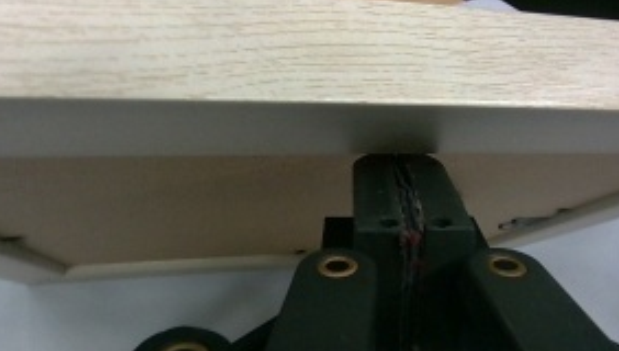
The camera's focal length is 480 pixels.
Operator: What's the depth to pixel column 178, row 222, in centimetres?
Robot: 19.2
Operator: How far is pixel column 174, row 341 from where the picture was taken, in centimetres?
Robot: 6.2
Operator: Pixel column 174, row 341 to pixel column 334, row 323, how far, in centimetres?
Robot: 2.1
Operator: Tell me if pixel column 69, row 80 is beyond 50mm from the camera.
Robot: Yes
